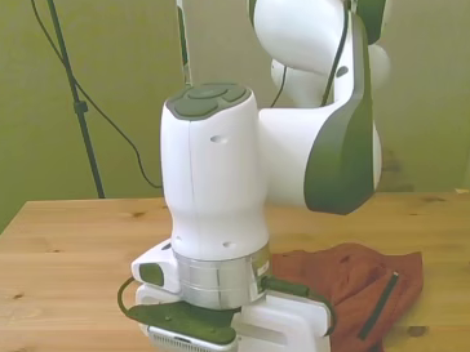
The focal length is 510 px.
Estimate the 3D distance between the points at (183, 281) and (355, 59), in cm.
27.9
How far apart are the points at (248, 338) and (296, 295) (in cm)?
6.3
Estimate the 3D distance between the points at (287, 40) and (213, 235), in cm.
29.2
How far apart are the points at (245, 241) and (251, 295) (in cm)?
5.2
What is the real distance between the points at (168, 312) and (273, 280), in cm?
12.2
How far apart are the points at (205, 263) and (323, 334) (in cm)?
12.2
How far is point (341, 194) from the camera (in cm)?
44.6
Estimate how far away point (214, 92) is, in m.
0.40
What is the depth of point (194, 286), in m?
0.43
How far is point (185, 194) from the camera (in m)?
0.40
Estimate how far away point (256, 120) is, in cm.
40.0
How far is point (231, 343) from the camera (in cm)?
47.6
